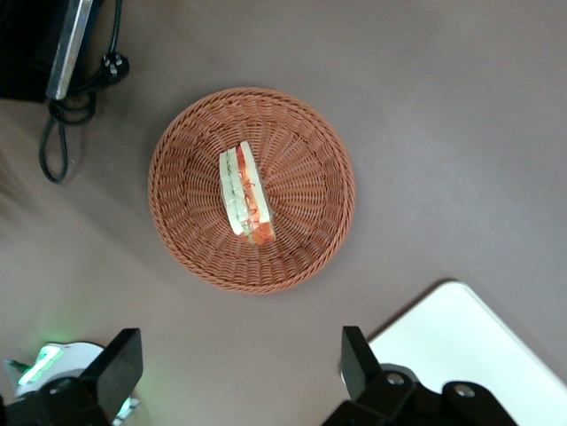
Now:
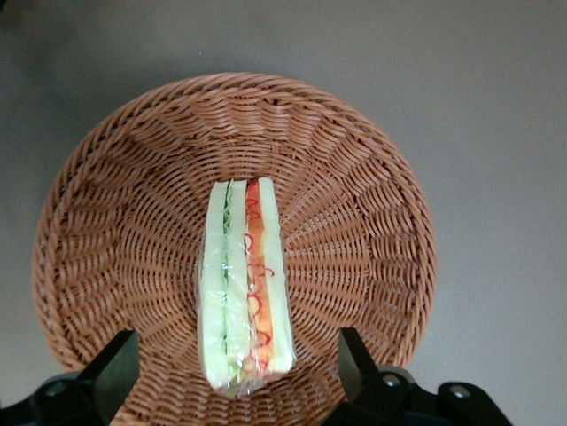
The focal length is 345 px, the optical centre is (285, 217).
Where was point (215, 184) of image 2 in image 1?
[220, 154]
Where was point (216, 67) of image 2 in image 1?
[199, 92]
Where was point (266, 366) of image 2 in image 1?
[257, 223]
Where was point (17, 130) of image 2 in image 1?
[121, 164]
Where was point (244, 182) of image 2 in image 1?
[234, 148]
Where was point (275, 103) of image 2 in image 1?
[231, 102]
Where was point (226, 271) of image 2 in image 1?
[233, 190]
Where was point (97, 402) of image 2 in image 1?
on the gripper
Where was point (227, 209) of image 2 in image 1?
[228, 164]
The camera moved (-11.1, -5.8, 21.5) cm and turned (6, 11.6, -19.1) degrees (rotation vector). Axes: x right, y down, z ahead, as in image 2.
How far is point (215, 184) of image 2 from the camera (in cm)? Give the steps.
In image 1: (220, 154)
Lens distortion: small
Corrected for the turn = (220, 154) rotated by (-6, -11.6, 19.1) degrees = (167, 158)
Parallax in x = 167 - 215 = -48 px
Pixels from centre = 167 - 285 = -118 px
Depth = (focal length · move right - pixels from centre · move ahead) / parallax = (345 · (-11.1) - (-118) · 21.5) / (-48) = (-3829.5 - (-2537)) / (-48) = -1292.5 / (-48) = 26.9 cm
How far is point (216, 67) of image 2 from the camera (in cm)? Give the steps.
In image 1: (199, 92)
Lens distortion: small
Corrected for the turn = (199, 92) rotated by (-6, -11.6, 19.1) degrees = (168, 92)
Parallax in x = 168 - 216 = -48 px
Pixels from centre = 168 - 285 = -117 px
Depth = (focal length · move right - pixels from centre · move ahead) / parallax = (345 · (-11.1) - (-117) · 21.5) / (-48) = (-3829.5 - (-2515.5)) / (-48) = -1314 / (-48) = 27.4 cm
